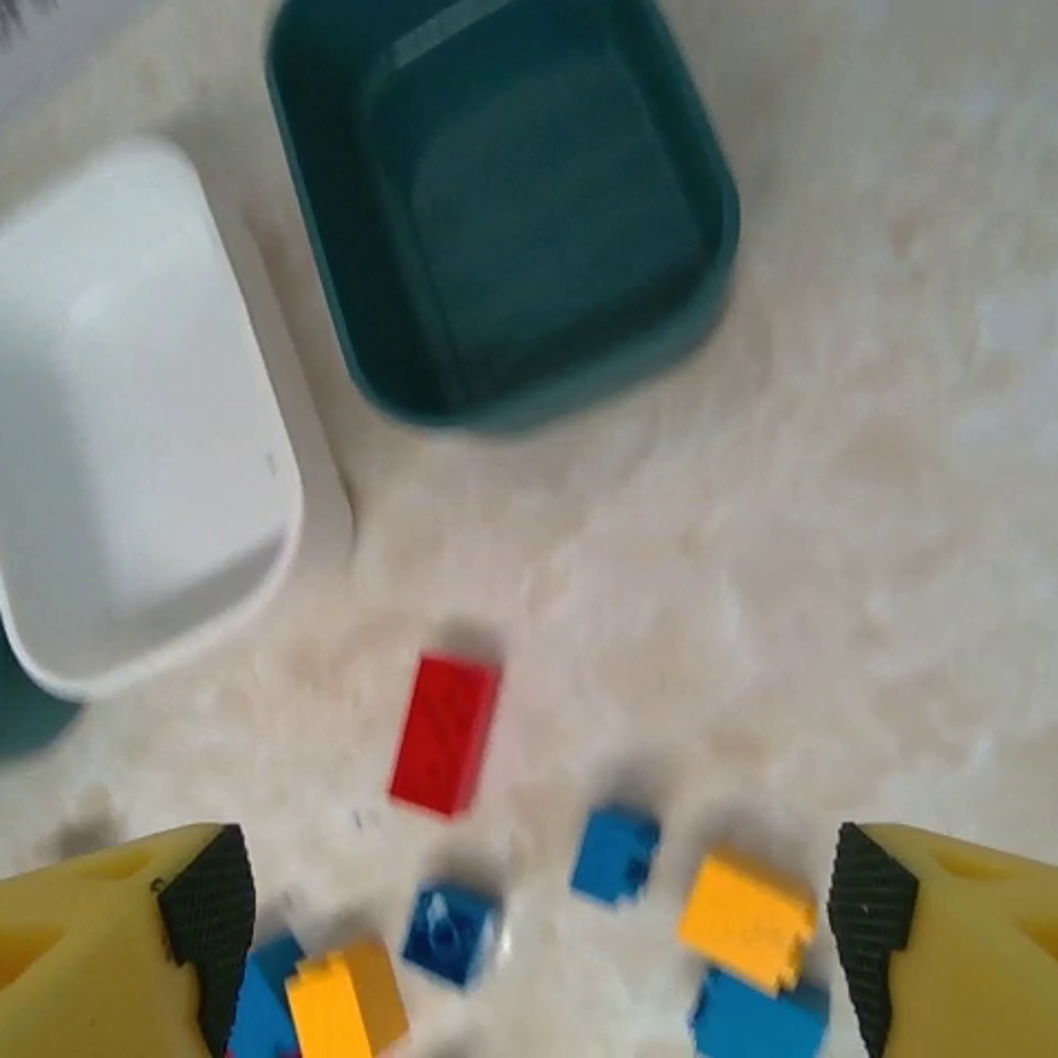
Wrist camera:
Check the length of the separate red brick at <457, 693>. Roughly 6.3 centimetres.
Hey, which is nearer the camera, the yellow-orange block at <344, 992> or the yellow lego brick at <750, 920>? The yellow lego brick.
Along the viewing direction, how far away is the separate red brick at <457, 693>? Roughly 36.2 centimetres.
How much is the width of the separate red brick at <457, 693>? Roughly 3.5 centimetres.
How far does the blue brick at <622, 838> lie from the point of view of this shot? Roughly 32.1 centimetres.
